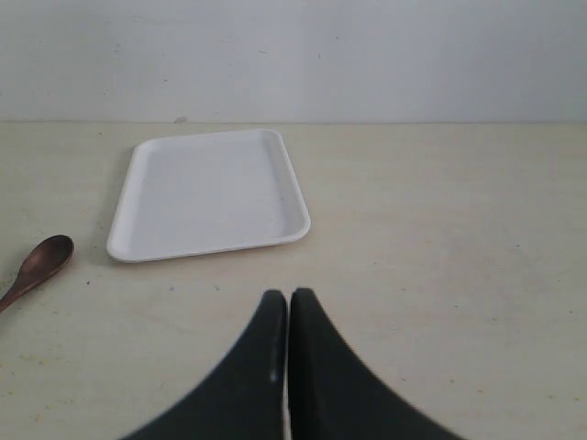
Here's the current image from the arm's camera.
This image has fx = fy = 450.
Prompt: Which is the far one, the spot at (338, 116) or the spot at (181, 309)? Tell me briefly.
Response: The spot at (338, 116), I'd say.

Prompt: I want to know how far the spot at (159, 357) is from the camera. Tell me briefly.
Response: Its depth is about 33.4 cm.

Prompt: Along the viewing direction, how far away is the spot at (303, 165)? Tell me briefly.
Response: 57.2 cm.

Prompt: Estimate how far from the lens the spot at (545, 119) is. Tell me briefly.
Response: Around 65.5 cm.

